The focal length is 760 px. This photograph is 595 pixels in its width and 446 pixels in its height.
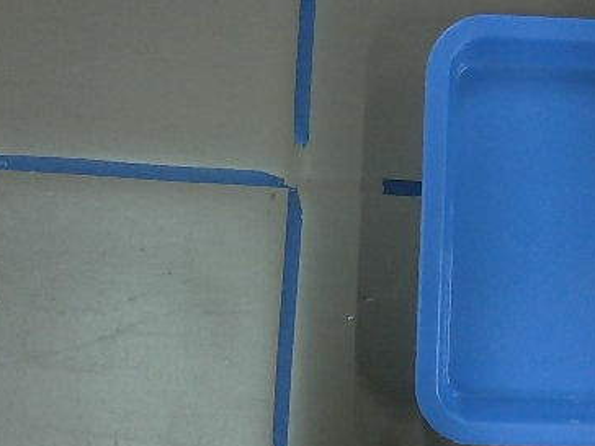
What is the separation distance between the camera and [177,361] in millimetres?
506

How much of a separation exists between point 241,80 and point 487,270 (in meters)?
0.206

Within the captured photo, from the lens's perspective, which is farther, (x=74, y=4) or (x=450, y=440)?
(x=74, y=4)

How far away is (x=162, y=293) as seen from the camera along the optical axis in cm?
50.5

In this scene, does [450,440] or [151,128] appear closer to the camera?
[450,440]

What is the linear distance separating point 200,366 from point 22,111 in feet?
0.666

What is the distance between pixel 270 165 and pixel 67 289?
155mm

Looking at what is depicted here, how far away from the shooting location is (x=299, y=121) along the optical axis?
1.644ft

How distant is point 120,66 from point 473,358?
0.302m

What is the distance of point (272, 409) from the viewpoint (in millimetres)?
504

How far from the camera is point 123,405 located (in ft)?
1.663

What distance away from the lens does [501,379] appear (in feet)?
1.631

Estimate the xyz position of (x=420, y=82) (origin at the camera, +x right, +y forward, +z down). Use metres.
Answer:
(0.082, 0.498, -0.093)

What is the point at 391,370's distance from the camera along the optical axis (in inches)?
19.72

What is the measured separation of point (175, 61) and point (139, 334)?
181mm

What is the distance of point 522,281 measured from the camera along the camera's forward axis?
496 millimetres

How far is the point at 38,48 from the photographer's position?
50.5cm

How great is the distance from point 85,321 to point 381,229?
0.203 meters

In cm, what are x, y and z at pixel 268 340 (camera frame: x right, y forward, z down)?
(-1.9, 50.4, 7.8)

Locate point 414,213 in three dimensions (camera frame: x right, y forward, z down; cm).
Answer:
(7.8, 49.9, -0.7)
